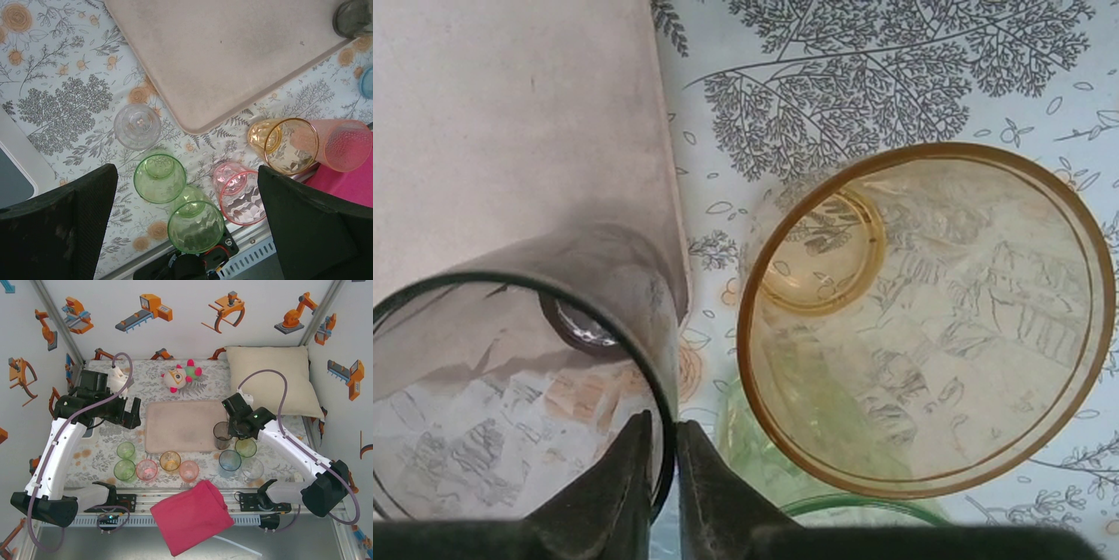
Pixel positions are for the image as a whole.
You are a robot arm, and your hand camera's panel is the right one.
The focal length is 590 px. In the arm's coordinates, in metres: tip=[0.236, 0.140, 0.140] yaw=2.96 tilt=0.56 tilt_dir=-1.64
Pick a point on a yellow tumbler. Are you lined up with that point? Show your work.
Yellow tumbler: pixel (938, 344)
Spot straight below the gripper: (687, 311)
Gap right in the picture ≈ 0.118 m
Gap up in the picture ≈ -0.015 m
Picture right, in the arm's axes = (cos(yaw), sin(yaw)) = (cos(2.96), sin(2.96)) = (-0.984, 0.181)
Picture up, in the arm's axes = (-sin(yaw), cos(yaw)) = (-0.181, -0.984)
Move = gap right × picture right + gap up × picture up = 0.118 × (-0.984, 0.181) + (-0.015) × (-0.181, -0.984) = (-0.113, 0.036) m
Target = tip + move = (0.236, 0.140) + (-0.113, 0.036) = (0.123, 0.176) m
Distance to move = √((-0.113)² + 0.036²) = 0.119 m
Lined up (within 0.02 m)? 0.119 ≥ 0.02, so no
